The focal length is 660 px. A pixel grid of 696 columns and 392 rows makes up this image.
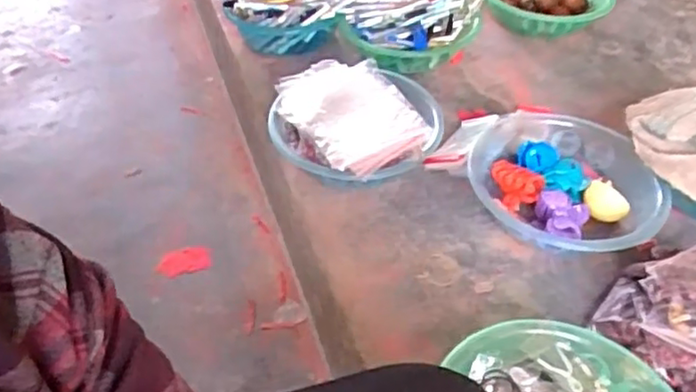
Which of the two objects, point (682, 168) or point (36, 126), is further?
point (36, 126)

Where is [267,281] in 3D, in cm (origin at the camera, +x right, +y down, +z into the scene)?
(-12.8, 13.0, 102.6)

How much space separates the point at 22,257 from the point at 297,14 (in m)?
0.86

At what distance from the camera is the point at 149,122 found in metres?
1.36

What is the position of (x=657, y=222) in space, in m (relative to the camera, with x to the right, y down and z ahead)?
(0.358, 0.028, 0.787)

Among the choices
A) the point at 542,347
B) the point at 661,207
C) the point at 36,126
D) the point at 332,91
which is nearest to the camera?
the point at 542,347

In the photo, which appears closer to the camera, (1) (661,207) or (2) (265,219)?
(1) (661,207)

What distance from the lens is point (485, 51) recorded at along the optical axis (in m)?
1.11

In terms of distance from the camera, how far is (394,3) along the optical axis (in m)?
1.05

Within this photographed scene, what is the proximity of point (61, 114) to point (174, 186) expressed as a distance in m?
0.37

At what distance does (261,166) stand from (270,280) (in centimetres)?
23.0

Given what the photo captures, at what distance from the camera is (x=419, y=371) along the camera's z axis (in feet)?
1.52

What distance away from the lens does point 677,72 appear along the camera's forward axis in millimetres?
1091

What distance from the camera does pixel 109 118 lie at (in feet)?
4.49

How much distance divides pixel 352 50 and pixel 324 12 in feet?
0.25

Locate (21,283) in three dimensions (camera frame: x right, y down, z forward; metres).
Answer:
(-0.133, 0.035, 0.263)

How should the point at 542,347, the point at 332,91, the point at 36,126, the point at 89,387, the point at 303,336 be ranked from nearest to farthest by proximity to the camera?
the point at 89,387
the point at 542,347
the point at 332,91
the point at 303,336
the point at 36,126

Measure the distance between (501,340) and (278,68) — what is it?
638mm

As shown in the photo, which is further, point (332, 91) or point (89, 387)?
point (332, 91)

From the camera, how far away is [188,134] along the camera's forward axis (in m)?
1.31

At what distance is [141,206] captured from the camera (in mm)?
1196

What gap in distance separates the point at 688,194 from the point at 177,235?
30.83 inches

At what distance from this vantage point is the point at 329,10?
1064mm
